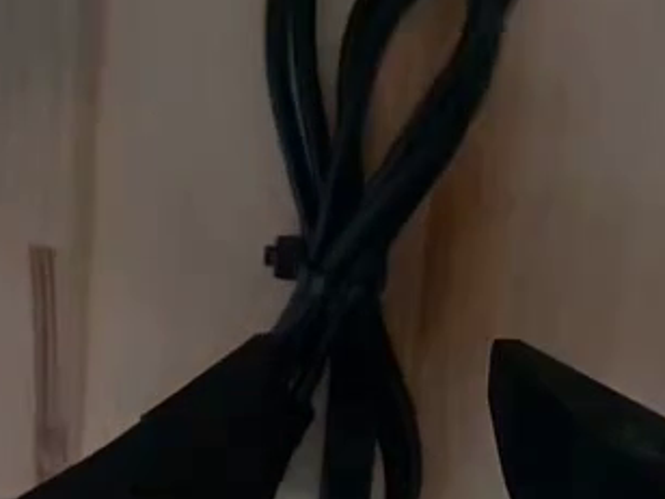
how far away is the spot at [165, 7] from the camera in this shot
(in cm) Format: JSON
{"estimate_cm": 10.9}
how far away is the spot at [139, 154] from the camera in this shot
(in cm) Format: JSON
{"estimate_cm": 11.6}
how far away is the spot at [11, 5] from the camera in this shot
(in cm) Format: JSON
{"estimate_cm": 11.2}
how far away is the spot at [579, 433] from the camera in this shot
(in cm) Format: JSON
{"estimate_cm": 7.7}
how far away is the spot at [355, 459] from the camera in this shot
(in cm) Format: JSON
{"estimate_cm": 11.8}
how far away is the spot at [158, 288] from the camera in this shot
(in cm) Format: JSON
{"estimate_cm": 12.1}
